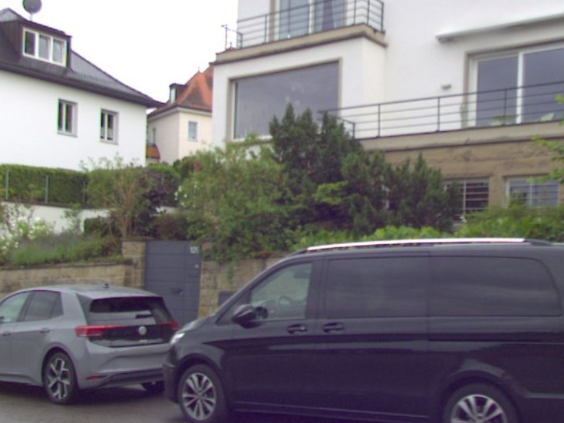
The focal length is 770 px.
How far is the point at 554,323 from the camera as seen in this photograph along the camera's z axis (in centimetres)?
606

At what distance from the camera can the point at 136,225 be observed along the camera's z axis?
1932 centimetres

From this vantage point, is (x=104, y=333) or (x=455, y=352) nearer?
(x=455, y=352)

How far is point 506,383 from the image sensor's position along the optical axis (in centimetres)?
626

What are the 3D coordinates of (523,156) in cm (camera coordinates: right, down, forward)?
(453, -99, 1432)

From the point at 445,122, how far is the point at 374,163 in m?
4.88

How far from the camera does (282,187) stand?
49.7ft

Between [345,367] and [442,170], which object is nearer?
[345,367]

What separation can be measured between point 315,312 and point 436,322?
1.34 m

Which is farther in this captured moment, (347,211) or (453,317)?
(347,211)

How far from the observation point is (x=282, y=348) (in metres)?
7.57

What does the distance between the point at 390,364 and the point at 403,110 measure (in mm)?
13113

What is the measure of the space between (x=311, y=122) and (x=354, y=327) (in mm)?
9241

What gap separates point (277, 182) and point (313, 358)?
756 centimetres

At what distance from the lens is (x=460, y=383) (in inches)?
267

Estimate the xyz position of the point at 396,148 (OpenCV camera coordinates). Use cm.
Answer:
(241, -126, 1608)

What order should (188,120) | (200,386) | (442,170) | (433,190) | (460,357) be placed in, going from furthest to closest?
1. (188,120)
2. (442,170)
3. (433,190)
4. (200,386)
5. (460,357)

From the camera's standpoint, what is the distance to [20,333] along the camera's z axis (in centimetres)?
1052

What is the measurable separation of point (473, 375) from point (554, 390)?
806 mm

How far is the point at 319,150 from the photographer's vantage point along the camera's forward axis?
15.2 m

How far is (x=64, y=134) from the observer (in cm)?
3777

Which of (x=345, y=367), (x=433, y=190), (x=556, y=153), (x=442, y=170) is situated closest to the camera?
(x=345, y=367)

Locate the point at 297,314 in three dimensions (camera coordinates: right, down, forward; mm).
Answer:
(159, 994, 7515)
